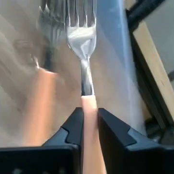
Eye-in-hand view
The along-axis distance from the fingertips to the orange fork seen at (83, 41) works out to 2.3 cm.
